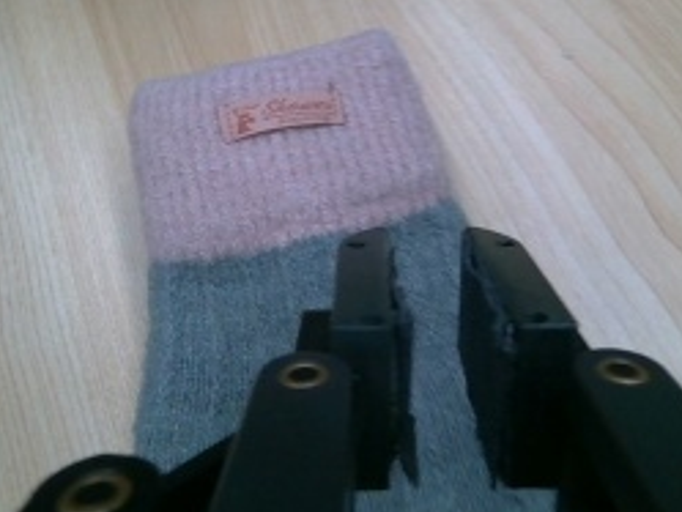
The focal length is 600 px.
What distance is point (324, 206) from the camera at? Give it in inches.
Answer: 5.9 inches
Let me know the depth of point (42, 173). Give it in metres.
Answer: 0.193 metres
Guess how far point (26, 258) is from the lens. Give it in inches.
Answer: 7.2 inches
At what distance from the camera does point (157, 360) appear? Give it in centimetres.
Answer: 15.1 centimetres
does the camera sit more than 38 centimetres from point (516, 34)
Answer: no
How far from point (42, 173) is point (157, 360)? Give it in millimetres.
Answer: 82 millimetres
